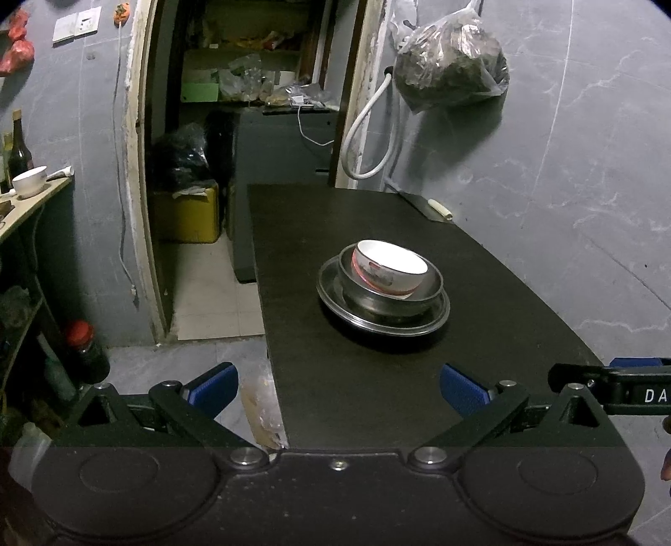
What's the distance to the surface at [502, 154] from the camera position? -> 551 millimetres
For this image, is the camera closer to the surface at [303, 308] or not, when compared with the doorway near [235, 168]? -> yes
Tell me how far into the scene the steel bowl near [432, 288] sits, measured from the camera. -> 356 millimetres
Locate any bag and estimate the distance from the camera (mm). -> [451, 72], 490 millimetres
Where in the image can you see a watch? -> watch not found
